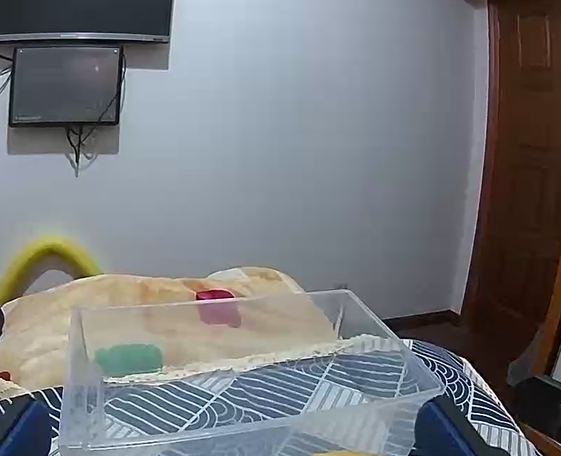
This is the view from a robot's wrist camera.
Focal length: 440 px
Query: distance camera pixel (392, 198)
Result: 2151 mm from the camera.
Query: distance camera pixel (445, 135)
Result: 2240 mm from the camera.
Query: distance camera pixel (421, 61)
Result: 2079 mm from the camera.
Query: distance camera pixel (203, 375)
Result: 380 mm from the camera.
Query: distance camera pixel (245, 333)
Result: 397 mm from the camera.
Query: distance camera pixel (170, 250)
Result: 1701 mm from the camera.
